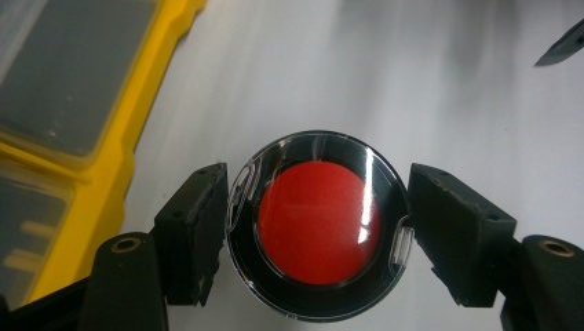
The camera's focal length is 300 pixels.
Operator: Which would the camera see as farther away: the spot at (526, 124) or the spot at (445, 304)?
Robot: The spot at (526, 124)
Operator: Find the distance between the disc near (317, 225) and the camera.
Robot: 3.3 inches
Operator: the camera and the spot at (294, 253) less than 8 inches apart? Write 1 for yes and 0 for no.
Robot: 1
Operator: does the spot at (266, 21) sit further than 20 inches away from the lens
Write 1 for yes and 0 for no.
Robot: 0
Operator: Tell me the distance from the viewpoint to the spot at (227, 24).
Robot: 7.9 inches
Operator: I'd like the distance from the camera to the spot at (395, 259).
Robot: 3.3 inches
